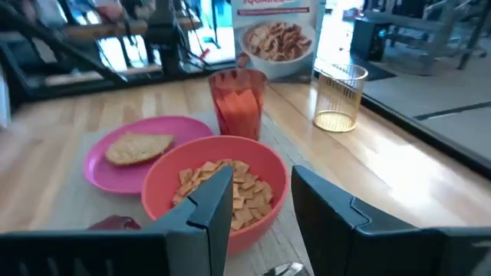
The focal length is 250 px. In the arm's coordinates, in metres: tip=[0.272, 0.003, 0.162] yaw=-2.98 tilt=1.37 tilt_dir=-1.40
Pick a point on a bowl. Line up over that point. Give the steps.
Bowl: at (254, 195)
Where the gripper would land: below the picture
Gap right in the picture ≈ -0.007 m
Gap up in the picture ≈ 0.121 m
Picture right, in the arm's axes = (cos(yaw), sin(yaw)) = (cos(-2.98), sin(-2.98)) = (-0.987, -0.161)
Picture up, in the arm's axes = (-sin(yaw), cos(yaw)) = (0.161, -0.987)
Move = gap right × picture right + gap up × picture up = -0.007 × (-0.987, -0.161) + 0.121 × (0.161, -0.987) = (0.026, -0.118) m
Target = tip + move = (0.272, 0.003) + (0.026, -0.118) = (0.298, -0.115) m
Length of the move = √(0.026² + (-0.118)²) = 0.121 m
Lined up already (within 0.02 m)? 0.121 ≥ 0.02, so no
